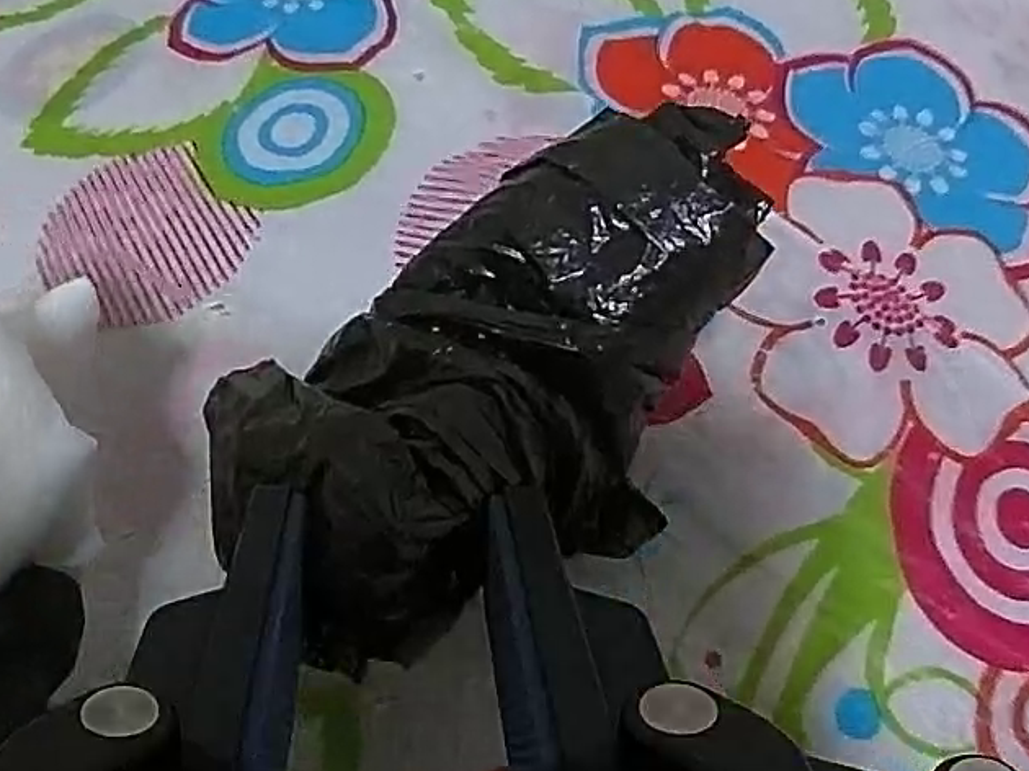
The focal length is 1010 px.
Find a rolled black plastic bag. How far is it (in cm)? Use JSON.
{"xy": [533, 324], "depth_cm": 14.2}
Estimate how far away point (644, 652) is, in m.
0.090
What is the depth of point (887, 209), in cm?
20.6
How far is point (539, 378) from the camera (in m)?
0.139
